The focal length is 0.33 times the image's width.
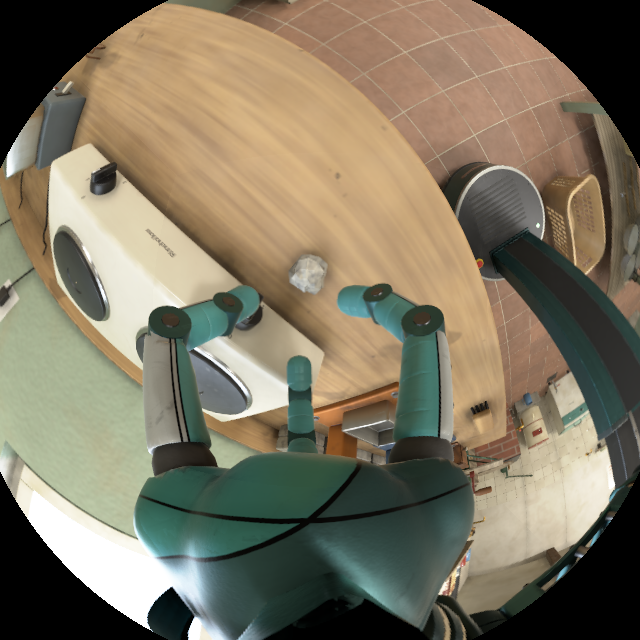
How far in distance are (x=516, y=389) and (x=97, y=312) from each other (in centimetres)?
322.4

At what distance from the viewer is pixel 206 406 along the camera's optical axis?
0.943 ft

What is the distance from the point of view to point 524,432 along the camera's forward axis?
64.26 inches

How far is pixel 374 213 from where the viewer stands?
16.3cm

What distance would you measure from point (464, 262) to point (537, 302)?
1.993ft

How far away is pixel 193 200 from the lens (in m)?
0.166

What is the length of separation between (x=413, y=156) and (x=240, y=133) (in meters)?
0.145

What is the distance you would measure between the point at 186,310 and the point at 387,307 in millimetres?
90

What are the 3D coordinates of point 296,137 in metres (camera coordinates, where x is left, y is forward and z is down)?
(0.019, 0.126, -0.146)

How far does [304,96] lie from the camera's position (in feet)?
0.328

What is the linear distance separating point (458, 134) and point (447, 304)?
3.275ft

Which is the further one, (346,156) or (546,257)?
(546,257)

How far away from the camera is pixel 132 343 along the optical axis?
22.6 centimetres

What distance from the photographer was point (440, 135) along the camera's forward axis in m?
0.578

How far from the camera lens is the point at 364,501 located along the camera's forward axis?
2.1 centimetres

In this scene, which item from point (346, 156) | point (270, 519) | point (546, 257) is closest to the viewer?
point (270, 519)

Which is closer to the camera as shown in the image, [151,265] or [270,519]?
[270,519]

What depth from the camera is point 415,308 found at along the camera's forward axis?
0.085 m

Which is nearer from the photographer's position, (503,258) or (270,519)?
(270,519)

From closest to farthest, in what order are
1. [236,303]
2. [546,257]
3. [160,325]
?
[160,325], [236,303], [546,257]

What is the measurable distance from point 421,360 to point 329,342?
211mm

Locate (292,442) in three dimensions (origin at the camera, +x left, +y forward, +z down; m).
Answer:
(0.017, 0.118, 0.077)

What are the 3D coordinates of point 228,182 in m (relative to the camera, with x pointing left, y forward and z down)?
(0.084, 0.154, -0.126)
